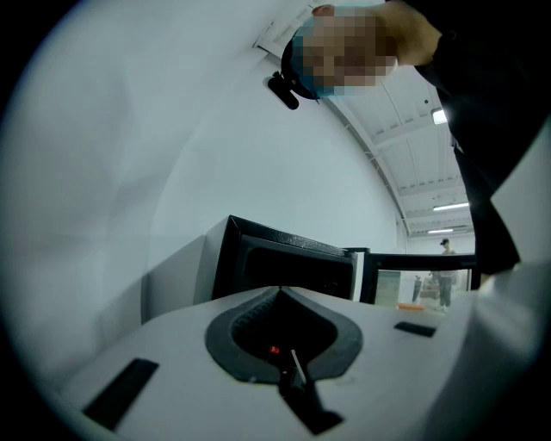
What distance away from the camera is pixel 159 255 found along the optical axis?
313 millimetres

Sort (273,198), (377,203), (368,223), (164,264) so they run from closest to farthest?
(164,264) < (273,198) < (368,223) < (377,203)

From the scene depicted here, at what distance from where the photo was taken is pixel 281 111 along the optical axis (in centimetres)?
72.0

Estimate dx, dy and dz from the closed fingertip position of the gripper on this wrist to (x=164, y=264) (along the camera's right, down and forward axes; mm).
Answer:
(-352, 86, 207)

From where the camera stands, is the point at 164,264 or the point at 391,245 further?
the point at 391,245

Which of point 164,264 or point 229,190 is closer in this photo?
point 164,264

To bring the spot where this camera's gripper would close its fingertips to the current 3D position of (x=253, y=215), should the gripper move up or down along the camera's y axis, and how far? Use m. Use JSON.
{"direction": "up", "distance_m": 0.071}

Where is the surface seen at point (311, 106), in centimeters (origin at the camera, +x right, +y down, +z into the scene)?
(33.1, -108.0, 98.0)

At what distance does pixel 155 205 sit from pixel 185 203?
97 millimetres

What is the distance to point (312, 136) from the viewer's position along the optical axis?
2.943 feet

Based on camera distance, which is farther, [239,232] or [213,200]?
[213,200]

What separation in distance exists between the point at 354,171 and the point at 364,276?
1384 mm

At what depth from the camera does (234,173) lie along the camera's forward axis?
0.50 meters

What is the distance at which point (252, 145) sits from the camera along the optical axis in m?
0.57

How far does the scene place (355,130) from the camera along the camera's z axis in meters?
1.57

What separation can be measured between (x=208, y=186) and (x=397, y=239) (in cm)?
333.4

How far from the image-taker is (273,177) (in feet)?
2.04

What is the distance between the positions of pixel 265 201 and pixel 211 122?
42.6 centimetres

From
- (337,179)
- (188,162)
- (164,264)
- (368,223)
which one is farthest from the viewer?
(368,223)

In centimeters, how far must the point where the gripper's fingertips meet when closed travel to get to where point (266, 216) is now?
47.5

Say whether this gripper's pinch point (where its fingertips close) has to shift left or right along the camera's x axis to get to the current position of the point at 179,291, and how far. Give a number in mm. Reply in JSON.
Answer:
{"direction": "left", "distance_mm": 318}

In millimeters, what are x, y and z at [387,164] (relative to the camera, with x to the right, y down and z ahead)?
(2448, -1209, 2209)

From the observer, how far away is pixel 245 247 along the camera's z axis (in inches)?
6.53

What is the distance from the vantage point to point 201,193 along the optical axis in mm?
415

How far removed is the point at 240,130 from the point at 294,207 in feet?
1.55

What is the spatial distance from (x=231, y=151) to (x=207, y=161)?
4.66 inches

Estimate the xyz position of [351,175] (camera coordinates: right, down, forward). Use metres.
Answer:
(0.800, -0.475, 1.229)
